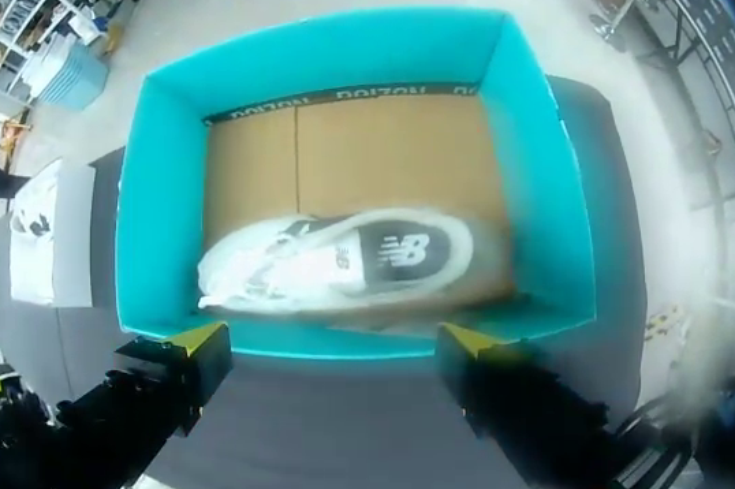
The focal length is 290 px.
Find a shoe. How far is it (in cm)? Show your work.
Position in the image: (295, 264)
Edge pixels: (348, 216), (355, 308)
Apparent size = √((355 − 348)² + (308 − 216)²) = 92 px
Real size ≈ 7.9 cm
Distance = focal length × real size / apparent size = 290 × 7.9 / 92 = 24.9 cm
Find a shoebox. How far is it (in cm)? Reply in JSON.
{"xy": [320, 116], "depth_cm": 36.2}
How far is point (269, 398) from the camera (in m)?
0.324
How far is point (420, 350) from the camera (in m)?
0.166
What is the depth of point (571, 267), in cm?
17.4
